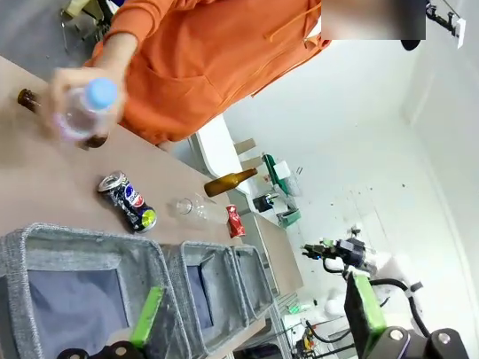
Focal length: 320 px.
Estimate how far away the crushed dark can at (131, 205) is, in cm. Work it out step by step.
Actual span ≈ 13.4 cm
Edge pixels: (105, 177), (152, 228)
Span in the image = √((152 − 105)² + (228 − 177)²) = 69 px
Depth = focal length × actual span ÷ span in the image = 320 × 13.4 ÷ 69 = 62.1 cm
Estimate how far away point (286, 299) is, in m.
2.312
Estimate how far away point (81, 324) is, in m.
0.410
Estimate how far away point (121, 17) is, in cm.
48.3
